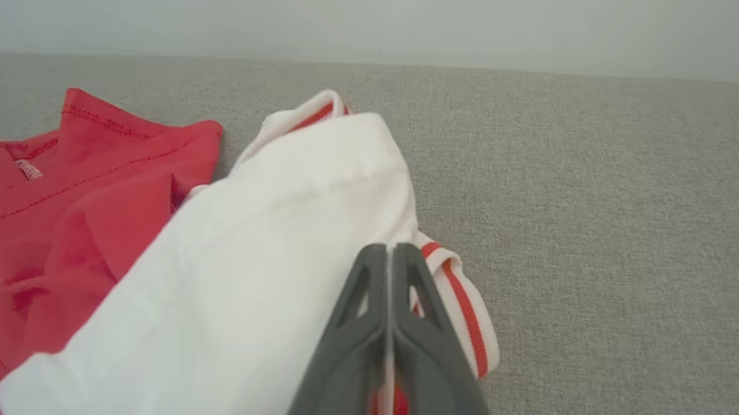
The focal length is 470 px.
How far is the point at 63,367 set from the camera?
0.359 ft

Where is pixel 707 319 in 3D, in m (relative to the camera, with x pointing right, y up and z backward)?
(0.141, -0.047, -0.185)

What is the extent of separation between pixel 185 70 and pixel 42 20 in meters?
0.34

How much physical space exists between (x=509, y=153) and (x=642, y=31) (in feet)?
1.03

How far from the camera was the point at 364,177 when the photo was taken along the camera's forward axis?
0.11 meters

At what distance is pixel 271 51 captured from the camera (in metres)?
0.55

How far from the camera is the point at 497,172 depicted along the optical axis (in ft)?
0.83

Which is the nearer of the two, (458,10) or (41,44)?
(458,10)

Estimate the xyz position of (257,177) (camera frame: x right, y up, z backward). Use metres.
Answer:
(-0.025, 0.007, -0.107)

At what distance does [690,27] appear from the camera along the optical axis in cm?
44.2

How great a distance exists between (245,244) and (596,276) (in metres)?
0.16

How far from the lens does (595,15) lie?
454 mm

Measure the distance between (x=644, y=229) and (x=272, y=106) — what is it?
0.766 feet

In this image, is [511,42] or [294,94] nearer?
[294,94]

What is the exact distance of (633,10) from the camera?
0.44 m

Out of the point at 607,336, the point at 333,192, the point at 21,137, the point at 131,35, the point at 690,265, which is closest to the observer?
the point at 333,192

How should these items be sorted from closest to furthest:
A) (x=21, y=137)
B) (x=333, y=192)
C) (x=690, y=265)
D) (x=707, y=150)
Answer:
1. (x=333, y=192)
2. (x=690, y=265)
3. (x=707, y=150)
4. (x=21, y=137)

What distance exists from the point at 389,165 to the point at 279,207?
0.094 ft

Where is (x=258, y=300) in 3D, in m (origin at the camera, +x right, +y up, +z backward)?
(-0.022, -0.019, -0.096)

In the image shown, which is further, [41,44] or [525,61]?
[41,44]

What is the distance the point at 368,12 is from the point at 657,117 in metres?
0.31

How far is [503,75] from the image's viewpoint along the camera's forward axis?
352mm

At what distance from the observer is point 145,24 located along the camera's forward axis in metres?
0.55
